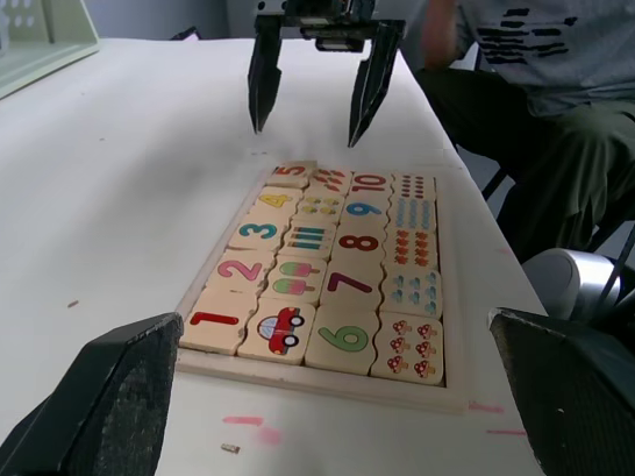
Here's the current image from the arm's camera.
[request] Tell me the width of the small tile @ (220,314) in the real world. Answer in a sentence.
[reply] It measures about 2.6 centimeters.
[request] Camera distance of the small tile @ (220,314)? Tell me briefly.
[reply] 20.9 centimeters or so.
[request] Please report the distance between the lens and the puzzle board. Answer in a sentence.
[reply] That's 21.9 centimeters.
